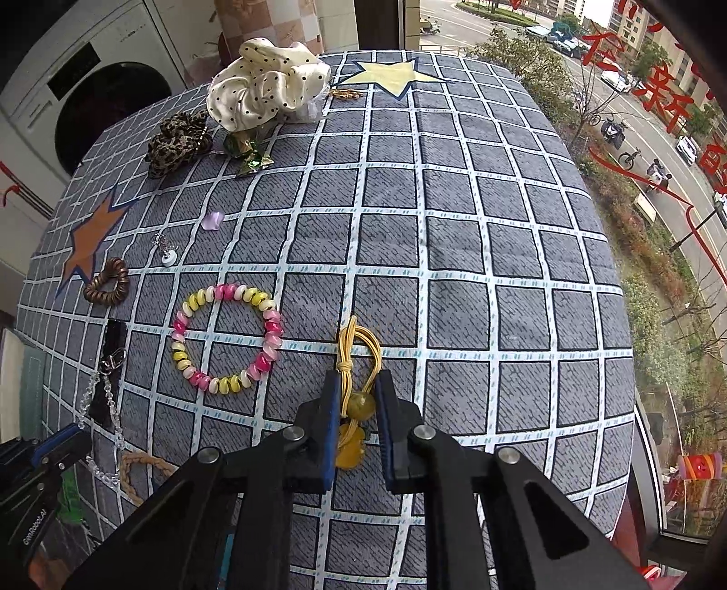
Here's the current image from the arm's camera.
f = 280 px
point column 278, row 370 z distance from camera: 14.0 cm
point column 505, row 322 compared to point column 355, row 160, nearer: point column 505, row 322
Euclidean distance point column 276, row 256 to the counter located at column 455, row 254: 10.4 cm
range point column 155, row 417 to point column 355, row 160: 22.3 cm
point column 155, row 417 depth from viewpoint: 13.5 cm
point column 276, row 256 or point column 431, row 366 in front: point column 431, row 366
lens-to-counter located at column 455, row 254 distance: 15.1 cm
